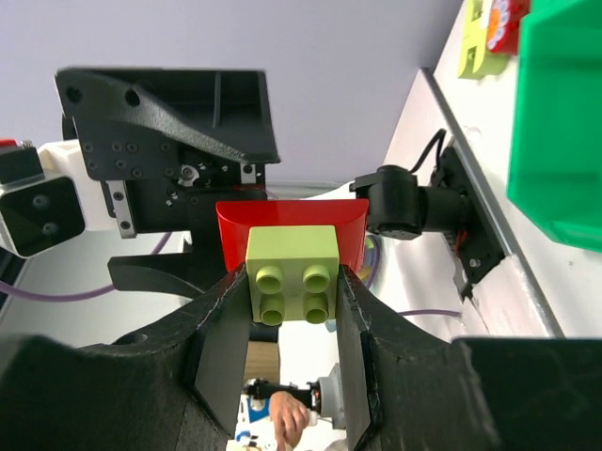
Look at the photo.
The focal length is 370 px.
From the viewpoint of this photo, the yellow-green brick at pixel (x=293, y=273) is 5.0 in away.
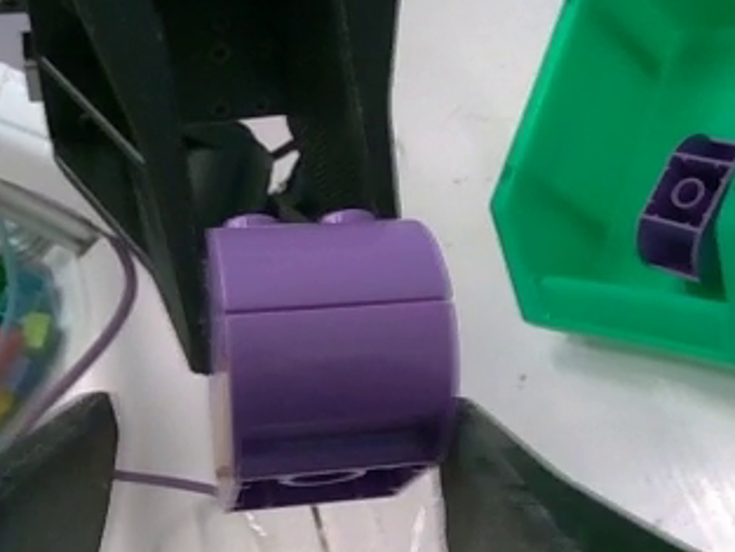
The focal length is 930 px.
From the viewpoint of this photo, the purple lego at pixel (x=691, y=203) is 15.9 in away.
